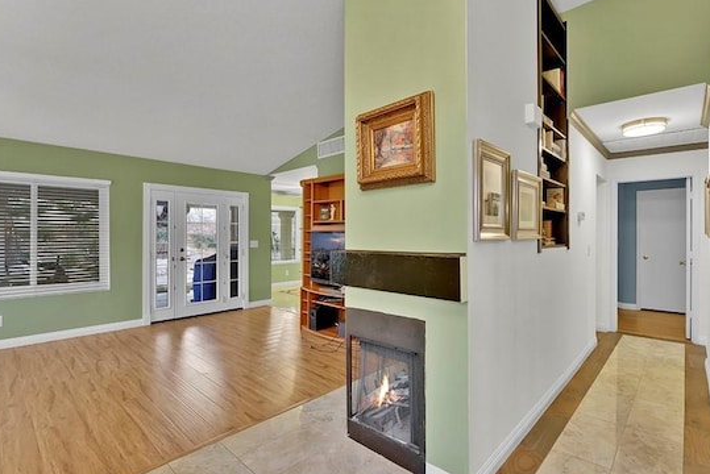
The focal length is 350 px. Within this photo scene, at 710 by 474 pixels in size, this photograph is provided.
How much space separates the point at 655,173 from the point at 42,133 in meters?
7.51

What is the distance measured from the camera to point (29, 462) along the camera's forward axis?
2020 mm

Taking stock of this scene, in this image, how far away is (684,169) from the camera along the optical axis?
414 cm

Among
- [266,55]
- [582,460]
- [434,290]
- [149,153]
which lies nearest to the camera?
[434,290]

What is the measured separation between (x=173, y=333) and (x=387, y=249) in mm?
3980

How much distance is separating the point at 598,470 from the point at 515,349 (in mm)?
717

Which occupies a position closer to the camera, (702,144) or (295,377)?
(295,377)

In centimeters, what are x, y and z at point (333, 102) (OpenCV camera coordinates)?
(-27, -178, 462)

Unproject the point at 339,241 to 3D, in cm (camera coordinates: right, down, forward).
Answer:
(-19, 6, 438)

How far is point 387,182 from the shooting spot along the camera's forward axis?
1915mm

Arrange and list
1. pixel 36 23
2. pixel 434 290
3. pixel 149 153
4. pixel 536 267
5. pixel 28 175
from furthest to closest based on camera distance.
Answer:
pixel 149 153 > pixel 28 175 > pixel 36 23 > pixel 536 267 > pixel 434 290

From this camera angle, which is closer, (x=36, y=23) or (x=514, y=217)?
(x=514, y=217)

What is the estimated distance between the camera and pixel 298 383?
3.04 meters

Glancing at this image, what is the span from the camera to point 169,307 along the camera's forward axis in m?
5.37

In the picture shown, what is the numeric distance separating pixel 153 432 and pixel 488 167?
2.63 meters

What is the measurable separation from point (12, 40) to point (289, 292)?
19.4 feet

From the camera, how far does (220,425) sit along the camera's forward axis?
237 cm

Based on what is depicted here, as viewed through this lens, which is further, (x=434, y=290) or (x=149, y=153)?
(x=149, y=153)

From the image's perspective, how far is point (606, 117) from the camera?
335 centimetres

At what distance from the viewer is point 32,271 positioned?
4318 mm

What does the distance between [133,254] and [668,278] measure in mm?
8157

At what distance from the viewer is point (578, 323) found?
3283mm

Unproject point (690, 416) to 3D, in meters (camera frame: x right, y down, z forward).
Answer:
(2.35, 1.26, 2.37)
